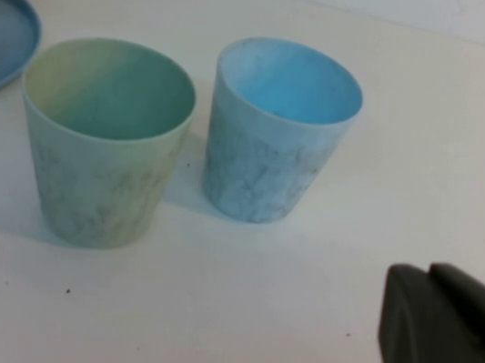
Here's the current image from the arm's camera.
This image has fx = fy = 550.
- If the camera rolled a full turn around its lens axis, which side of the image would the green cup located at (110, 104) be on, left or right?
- left
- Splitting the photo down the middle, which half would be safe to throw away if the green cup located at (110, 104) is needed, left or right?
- right
